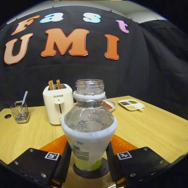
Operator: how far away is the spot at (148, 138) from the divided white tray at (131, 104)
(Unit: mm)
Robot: Roughly 301 millimetres in a straight line.
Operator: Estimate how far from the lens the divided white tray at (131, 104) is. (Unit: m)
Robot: Roughly 0.502 metres.
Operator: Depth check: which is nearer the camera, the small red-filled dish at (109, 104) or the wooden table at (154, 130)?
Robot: I'd say the wooden table.
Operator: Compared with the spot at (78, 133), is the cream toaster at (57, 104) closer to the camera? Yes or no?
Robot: no
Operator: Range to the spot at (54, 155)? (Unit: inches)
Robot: The depth is 2.3 inches.
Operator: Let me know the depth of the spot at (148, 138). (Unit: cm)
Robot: I'd say 22.1 centimetres.
